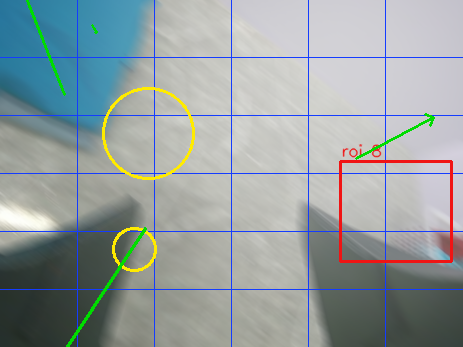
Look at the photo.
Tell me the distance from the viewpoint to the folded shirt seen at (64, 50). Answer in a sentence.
The distance from the camera to the folded shirt seen at (64, 50) is 27.6 centimetres.
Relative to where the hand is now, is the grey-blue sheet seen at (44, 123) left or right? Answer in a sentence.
To bring the tool in line with the grey-blue sheet seen at (44, 123), nudge it left.
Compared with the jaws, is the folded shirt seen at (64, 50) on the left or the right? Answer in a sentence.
Measured against the claw, the folded shirt seen at (64, 50) lies left.
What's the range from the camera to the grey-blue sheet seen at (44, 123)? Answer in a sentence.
The grey-blue sheet seen at (44, 123) lies at roughly 28.4 centimetres from the camera.
